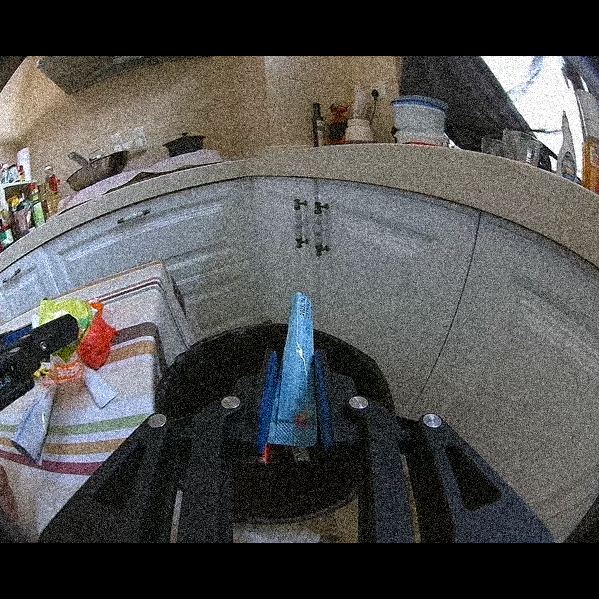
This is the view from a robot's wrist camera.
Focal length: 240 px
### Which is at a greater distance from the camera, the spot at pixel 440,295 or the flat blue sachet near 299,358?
the spot at pixel 440,295

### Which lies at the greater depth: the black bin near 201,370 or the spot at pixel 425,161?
the black bin near 201,370

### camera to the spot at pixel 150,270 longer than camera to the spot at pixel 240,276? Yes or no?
no

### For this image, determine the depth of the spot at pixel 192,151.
about 79.5 cm

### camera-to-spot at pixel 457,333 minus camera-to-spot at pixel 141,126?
about -46.4 cm

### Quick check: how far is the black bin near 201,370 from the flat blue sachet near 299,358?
about 24.2 cm

